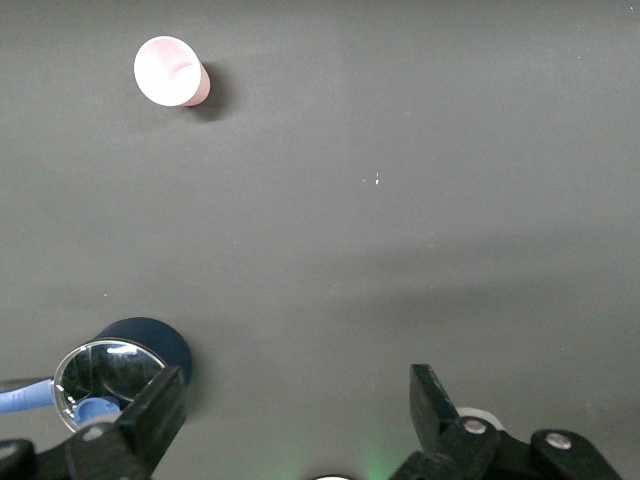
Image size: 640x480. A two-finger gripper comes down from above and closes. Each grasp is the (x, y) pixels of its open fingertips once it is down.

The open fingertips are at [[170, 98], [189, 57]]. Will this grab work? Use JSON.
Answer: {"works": false, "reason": "too_narrow"}

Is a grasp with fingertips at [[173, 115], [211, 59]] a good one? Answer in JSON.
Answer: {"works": true}

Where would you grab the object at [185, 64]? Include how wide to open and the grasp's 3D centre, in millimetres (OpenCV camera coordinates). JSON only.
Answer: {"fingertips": [[165, 110], [194, 44]], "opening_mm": 90, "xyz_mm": [-184, -213, 493]}

